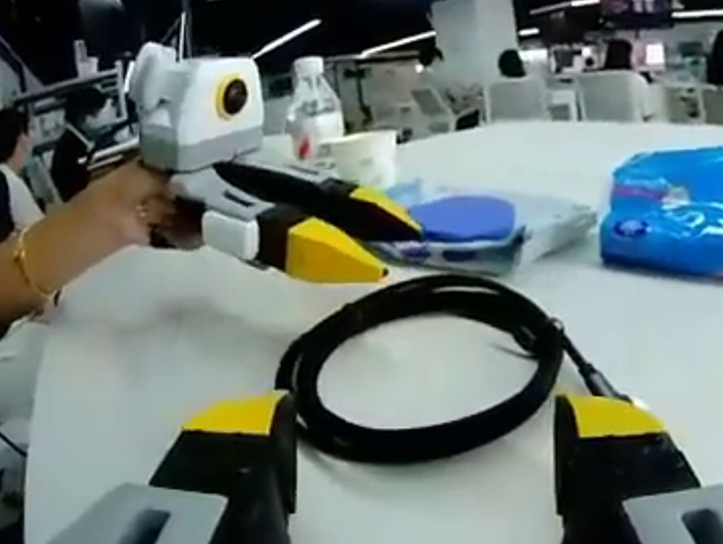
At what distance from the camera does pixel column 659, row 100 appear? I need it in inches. ~94.6 inches
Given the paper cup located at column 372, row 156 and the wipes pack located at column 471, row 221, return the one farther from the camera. The paper cup
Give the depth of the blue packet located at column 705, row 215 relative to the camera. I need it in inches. ~7.6 inches
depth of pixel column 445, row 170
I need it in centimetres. ~61.3 centimetres
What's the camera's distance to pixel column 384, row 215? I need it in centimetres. ~25.9 centimetres
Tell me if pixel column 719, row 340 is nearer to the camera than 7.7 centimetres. No
